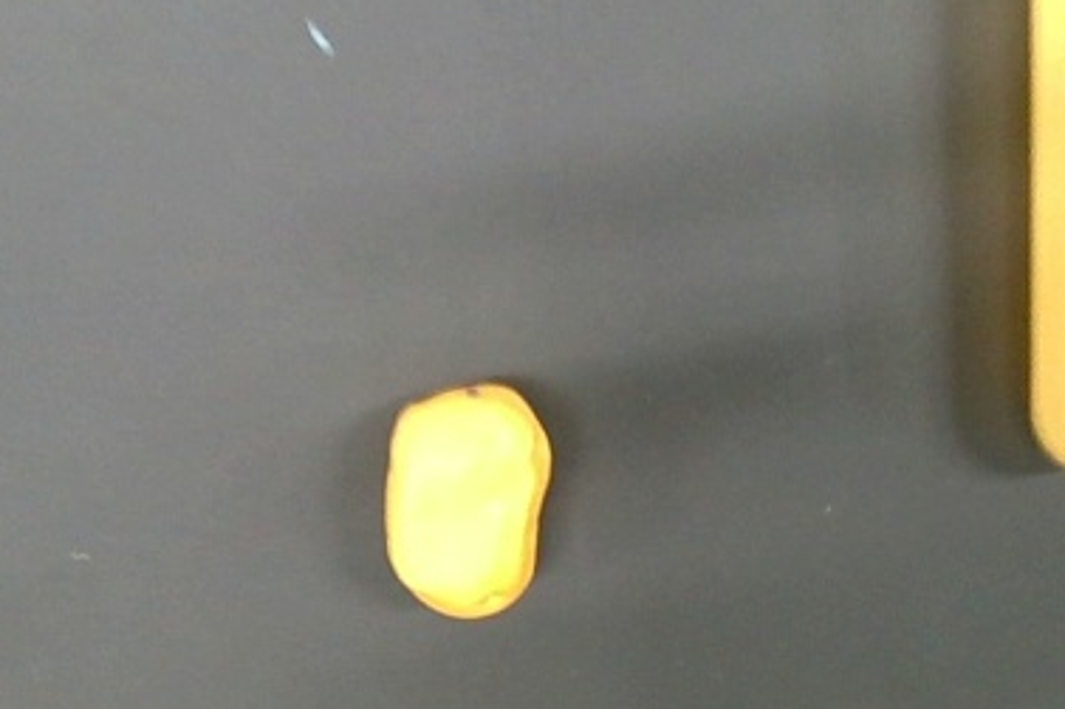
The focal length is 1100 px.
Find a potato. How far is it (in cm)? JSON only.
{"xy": [473, 447], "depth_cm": 39.5}
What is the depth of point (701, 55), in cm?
38.7
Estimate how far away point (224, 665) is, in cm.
46.5
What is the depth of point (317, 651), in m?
0.465
